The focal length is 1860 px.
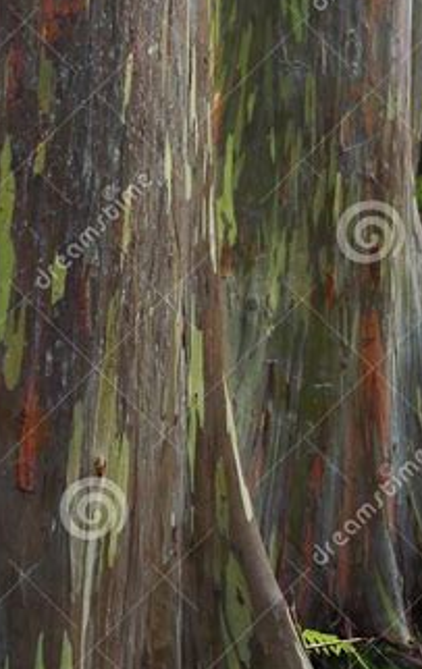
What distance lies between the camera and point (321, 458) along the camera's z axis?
17.8 feet

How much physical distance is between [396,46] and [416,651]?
177 cm

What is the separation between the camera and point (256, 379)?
5.38 metres

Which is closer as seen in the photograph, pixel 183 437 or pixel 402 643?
pixel 183 437

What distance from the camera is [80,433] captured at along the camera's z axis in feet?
9.34

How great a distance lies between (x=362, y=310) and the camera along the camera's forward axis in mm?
5473

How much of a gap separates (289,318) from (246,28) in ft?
2.75

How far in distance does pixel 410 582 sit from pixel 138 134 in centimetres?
298

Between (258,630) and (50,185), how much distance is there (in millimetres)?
902

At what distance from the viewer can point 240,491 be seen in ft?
10.7

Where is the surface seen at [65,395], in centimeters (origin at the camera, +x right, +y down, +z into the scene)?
(-22, 9, 283)

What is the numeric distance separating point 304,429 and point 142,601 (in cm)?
239

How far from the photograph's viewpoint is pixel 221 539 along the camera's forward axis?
3211 millimetres

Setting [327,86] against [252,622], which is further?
[327,86]

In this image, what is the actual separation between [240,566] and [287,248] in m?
2.24

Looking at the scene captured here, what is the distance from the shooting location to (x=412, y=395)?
5.67 metres

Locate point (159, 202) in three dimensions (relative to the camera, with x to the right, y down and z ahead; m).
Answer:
(-0.08, -0.21, 2.98)

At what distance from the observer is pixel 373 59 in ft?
17.6

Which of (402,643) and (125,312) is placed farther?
(402,643)

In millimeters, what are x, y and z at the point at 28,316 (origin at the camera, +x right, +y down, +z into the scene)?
(-275, -26, 2803)

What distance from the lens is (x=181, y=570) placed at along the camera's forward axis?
3164mm
